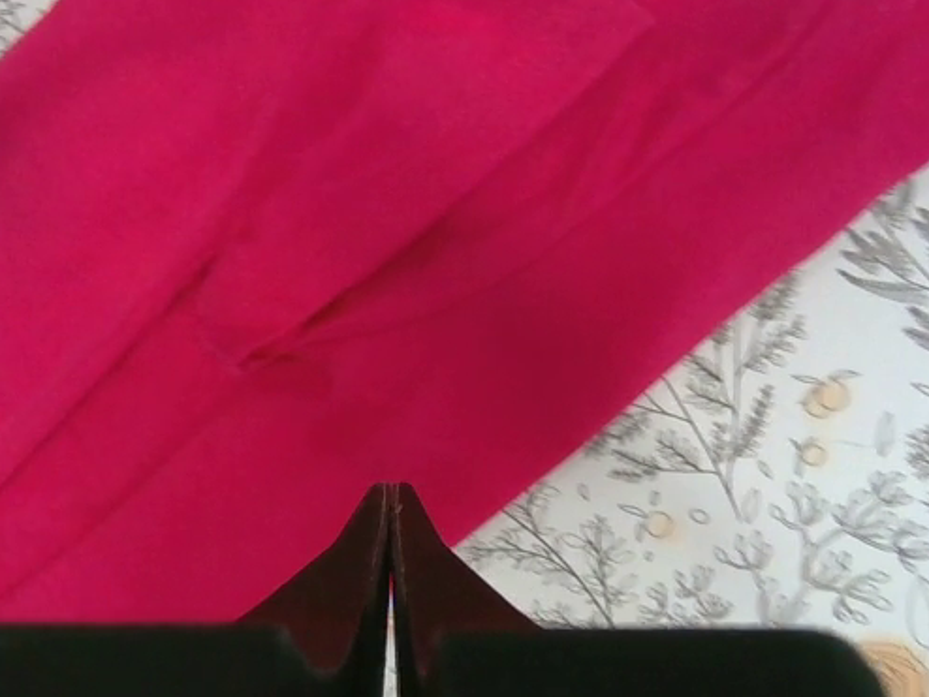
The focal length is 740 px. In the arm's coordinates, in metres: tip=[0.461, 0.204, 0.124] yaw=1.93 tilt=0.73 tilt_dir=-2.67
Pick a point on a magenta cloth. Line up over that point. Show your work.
Magenta cloth: pixel (294, 226)
Where the gripper would land: (424, 418)
Offset right in the picture ≈ -0.042 m
Offset up in the picture ≈ 0.064 m
Picture right, in the arm's axes = (cos(yaw), sin(yaw)) = (cos(1.93), sin(1.93)) = (-0.352, 0.936)
Picture up, in the arm's axes = (-sin(yaw), cos(yaw)) = (-0.936, -0.352)
Move = offset right × picture right + offset up × picture up = -0.042 × (-0.352, 0.936) + 0.064 × (-0.936, -0.352) = (-0.045, -0.062) m
Target = tip + move = (0.461, 0.204) + (-0.045, -0.062) = (0.416, 0.142) m
Length of the move = √((-0.045)² + (-0.062)²) = 0.077 m
Lined up before the move (within 0.02 m)? 0.077 ≥ 0.02, so no
